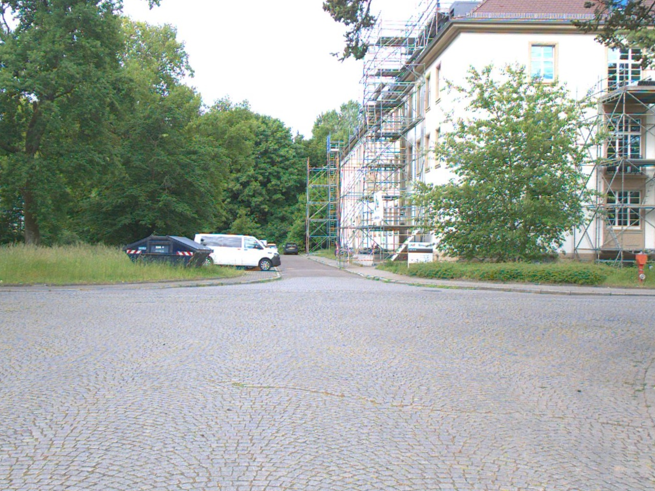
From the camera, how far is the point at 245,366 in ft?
33.4

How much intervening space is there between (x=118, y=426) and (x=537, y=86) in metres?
34.4

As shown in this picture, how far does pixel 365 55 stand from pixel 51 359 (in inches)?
253

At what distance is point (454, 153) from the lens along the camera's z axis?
3663 cm

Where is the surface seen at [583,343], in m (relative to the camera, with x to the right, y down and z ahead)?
(4.14, 1.52, 13.75)

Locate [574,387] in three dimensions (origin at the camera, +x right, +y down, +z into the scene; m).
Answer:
(2.73, 1.50, 9.40)

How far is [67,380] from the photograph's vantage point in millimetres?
9114

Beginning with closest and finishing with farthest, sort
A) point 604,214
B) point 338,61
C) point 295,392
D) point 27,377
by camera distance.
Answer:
1. point 295,392
2. point 27,377
3. point 338,61
4. point 604,214

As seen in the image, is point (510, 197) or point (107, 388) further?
point (510, 197)

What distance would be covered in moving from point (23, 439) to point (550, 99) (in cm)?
3364

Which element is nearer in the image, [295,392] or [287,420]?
[287,420]

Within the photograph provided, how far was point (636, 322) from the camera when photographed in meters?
17.6

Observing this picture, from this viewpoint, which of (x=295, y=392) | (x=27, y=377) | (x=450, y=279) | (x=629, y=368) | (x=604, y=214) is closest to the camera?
(x=295, y=392)

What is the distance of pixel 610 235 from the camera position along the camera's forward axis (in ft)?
141

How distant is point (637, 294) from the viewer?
25869 millimetres

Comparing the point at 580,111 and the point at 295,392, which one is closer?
the point at 295,392

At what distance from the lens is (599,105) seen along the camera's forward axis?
115ft

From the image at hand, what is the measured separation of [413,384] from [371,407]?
4.86ft

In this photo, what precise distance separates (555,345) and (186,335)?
5.92m

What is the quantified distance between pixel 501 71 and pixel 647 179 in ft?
29.5

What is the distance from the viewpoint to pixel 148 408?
7522 mm

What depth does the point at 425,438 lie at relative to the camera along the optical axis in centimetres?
667

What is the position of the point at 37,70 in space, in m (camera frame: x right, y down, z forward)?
(-16.04, -9.24, 45.27)
